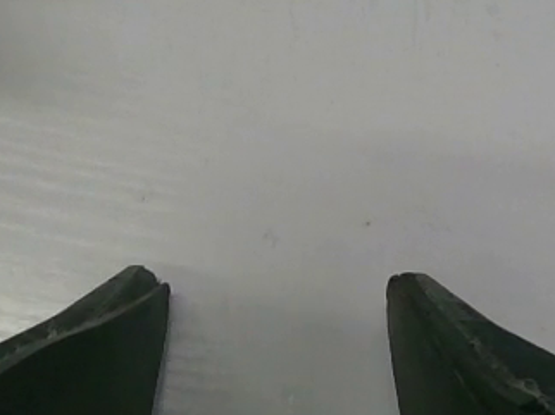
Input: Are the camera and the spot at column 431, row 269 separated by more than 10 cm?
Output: yes
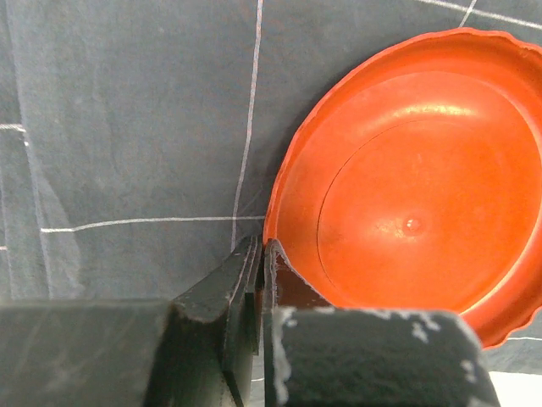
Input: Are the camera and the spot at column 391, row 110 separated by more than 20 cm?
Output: no
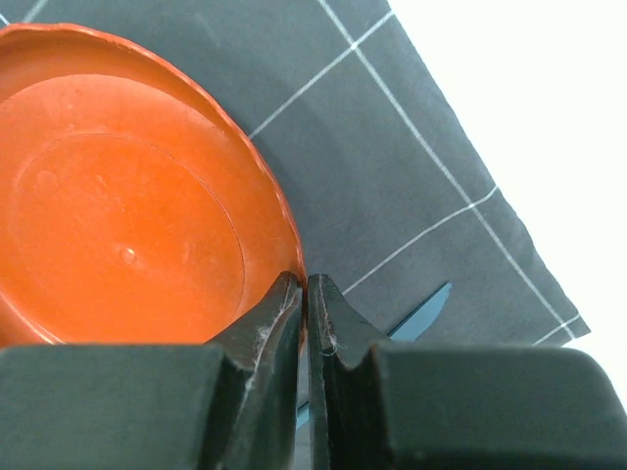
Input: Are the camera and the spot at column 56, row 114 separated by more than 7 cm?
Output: yes
